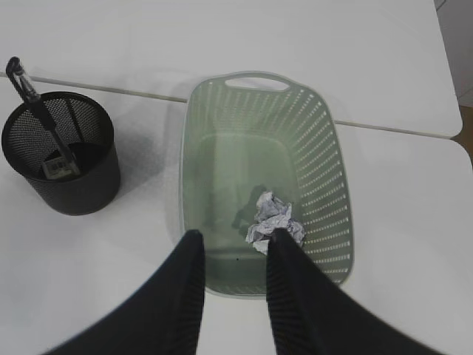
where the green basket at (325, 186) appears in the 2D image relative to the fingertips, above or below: Above
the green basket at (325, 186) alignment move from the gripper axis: Right: 9.9 cm; down: 10.6 cm
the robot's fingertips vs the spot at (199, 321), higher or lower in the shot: Higher
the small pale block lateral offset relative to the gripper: Left: 17.4 cm
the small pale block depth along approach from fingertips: 23.9 cm
